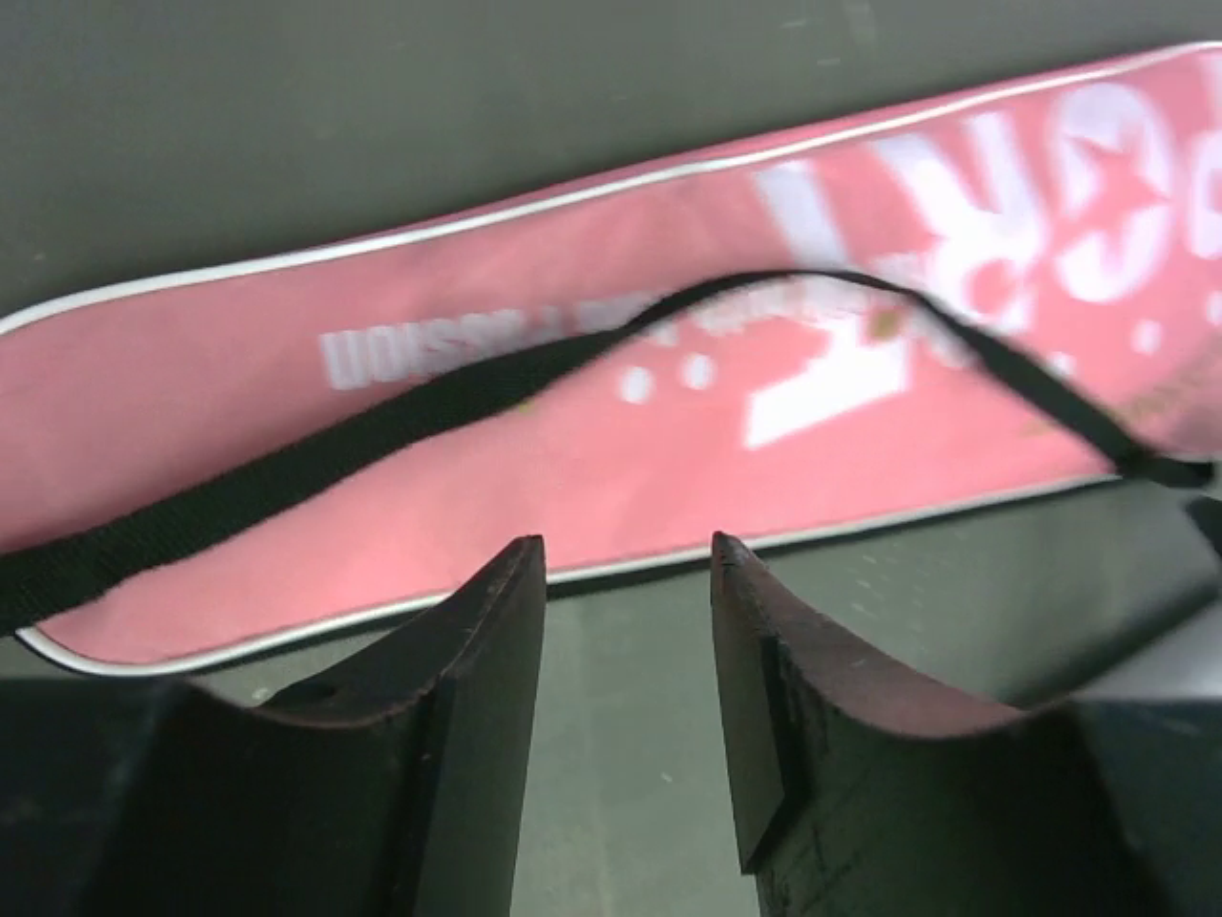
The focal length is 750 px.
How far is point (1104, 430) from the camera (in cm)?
37.9
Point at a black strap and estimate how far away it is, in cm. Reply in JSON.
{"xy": [62, 574], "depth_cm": 17.7}
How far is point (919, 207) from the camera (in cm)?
29.8
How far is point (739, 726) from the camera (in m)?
0.109
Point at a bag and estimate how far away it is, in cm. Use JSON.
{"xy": [252, 507], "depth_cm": 19.5}
